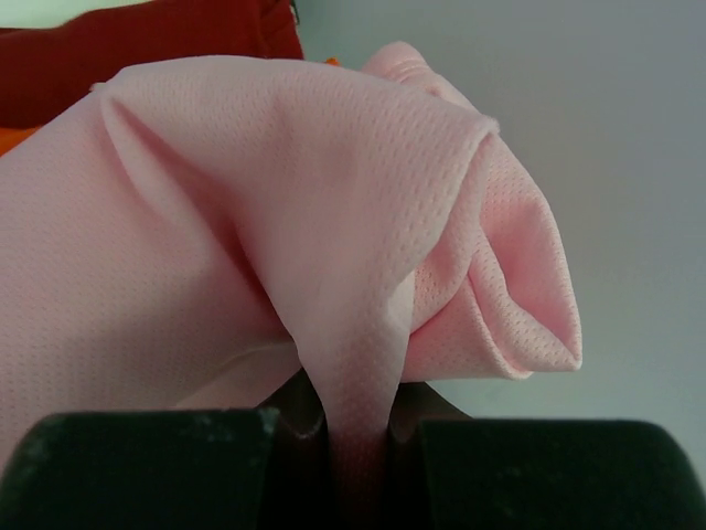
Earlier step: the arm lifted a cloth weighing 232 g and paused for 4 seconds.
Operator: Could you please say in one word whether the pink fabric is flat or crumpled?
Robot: Crumpled
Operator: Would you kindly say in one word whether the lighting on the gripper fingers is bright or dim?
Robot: Dim
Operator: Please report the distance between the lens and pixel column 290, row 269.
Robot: Around 3.7 in
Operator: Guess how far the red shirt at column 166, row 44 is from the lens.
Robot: Around 6.9 in
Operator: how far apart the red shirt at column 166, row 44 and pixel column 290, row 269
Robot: Around 5.4 in
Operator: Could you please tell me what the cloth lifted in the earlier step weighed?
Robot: The cloth weighed 232 g.
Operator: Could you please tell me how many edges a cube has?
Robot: Twelve edges
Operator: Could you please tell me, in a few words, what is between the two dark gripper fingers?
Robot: Part of the pink fabric
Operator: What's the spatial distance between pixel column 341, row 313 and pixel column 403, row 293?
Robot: Around 0.5 in
